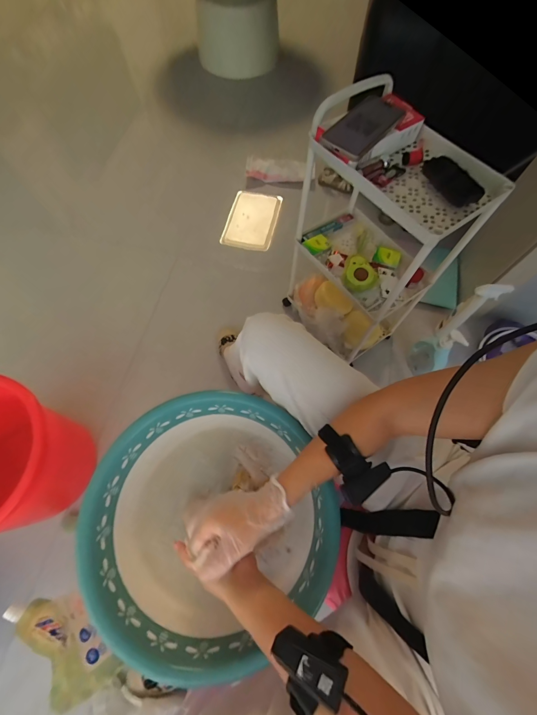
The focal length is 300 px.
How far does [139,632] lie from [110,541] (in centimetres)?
12.4

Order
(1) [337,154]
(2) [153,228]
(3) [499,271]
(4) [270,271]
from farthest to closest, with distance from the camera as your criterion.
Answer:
(2) [153,228], (4) [270,271], (3) [499,271], (1) [337,154]

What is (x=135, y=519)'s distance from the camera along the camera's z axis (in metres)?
0.502

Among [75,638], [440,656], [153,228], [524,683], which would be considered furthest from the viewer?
[153,228]

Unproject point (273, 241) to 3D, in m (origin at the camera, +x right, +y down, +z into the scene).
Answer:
(0.018, -0.472, 1.231)

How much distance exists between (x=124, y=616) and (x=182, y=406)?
0.953 ft

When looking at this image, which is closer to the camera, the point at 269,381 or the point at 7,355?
the point at 269,381

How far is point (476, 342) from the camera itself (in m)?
1.036

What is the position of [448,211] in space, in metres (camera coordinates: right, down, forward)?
(0.305, -0.249, 0.514)

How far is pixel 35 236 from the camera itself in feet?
5.163

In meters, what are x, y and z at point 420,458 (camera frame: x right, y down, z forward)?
(0.229, 0.152, 0.456)

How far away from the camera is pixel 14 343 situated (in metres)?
1.608

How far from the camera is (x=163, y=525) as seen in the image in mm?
510

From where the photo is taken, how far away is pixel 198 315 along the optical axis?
1565 mm

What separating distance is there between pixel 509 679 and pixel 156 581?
463 mm

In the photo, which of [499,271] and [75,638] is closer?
[75,638]

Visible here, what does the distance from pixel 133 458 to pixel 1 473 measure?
47.4 cm

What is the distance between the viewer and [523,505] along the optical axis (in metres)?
0.215

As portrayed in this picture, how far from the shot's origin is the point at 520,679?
19.3cm

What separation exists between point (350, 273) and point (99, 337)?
1.510 m

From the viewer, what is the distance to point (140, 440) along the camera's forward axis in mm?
504

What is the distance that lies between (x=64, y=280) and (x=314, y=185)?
1.366 m

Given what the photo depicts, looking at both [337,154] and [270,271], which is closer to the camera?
[337,154]
